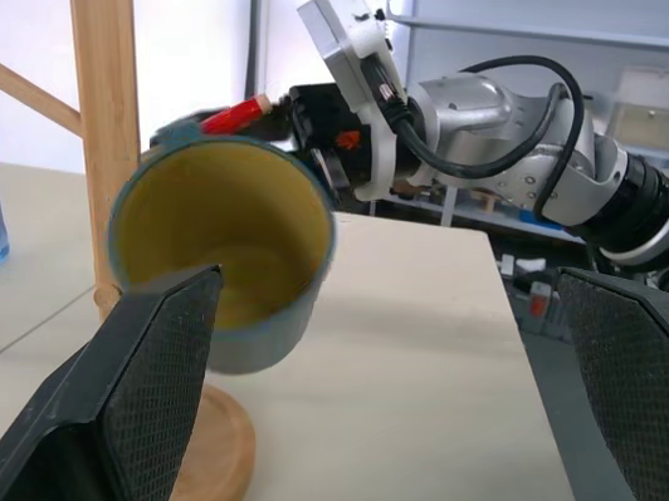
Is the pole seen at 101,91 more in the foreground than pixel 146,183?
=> No
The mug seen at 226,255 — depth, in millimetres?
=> About 214 millimetres from the camera.
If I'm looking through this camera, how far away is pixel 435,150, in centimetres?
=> 26.8 centimetres or so.
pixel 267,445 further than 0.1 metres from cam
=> Yes
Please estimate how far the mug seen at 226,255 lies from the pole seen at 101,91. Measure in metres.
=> The distance is about 0.086 metres.
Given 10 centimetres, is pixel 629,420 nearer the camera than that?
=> Yes
